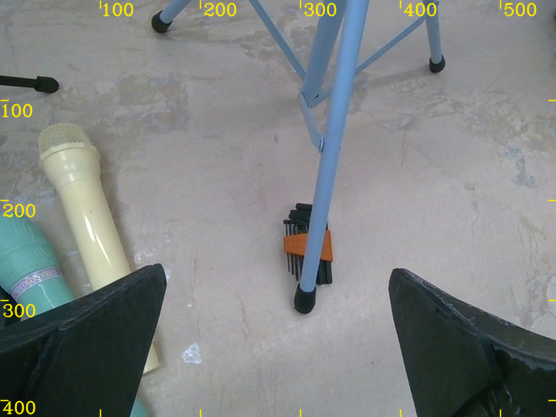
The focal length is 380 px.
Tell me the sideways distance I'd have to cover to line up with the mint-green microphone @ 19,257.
20.8 centimetres to the left
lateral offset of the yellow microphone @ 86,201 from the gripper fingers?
17.2 centimetres to the left
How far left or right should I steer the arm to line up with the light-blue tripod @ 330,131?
3.2 centimetres to the right
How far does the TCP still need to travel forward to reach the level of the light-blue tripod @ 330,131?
13.8 centimetres
